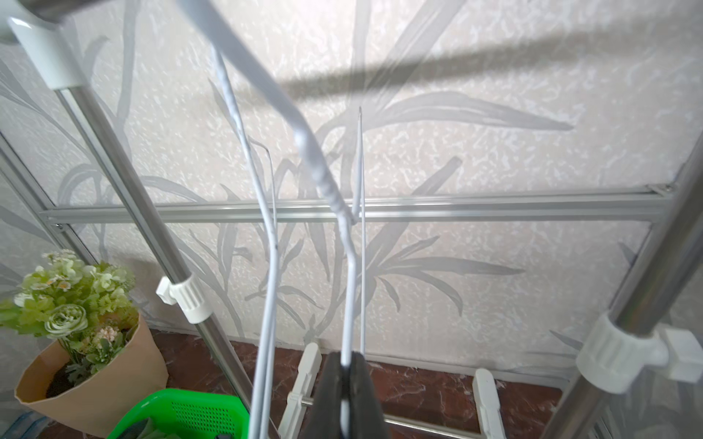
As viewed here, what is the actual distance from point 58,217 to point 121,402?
441 mm

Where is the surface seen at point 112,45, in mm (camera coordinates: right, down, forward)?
(-368, -263, 393)

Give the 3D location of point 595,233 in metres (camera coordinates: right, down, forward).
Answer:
(0.381, 0.018, 0.372)

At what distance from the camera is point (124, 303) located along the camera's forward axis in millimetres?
518

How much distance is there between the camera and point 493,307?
1.580ft

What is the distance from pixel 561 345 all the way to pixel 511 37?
1.724ft

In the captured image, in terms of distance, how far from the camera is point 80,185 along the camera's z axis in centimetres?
56.3

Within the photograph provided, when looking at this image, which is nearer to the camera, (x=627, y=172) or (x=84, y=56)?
(x=627, y=172)

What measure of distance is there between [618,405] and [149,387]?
0.933 m

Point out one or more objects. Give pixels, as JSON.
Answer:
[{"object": "bare white hanger", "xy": [350, 289]}]

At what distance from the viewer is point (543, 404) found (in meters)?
0.473

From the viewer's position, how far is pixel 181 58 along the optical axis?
0.382 metres

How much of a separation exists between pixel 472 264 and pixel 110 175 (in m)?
0.503

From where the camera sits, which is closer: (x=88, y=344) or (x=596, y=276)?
(x=596, y=276)

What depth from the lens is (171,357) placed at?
674 mm

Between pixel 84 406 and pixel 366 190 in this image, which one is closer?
pixel 366 190

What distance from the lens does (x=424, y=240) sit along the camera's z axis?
1.466 feet

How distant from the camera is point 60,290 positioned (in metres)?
0.469
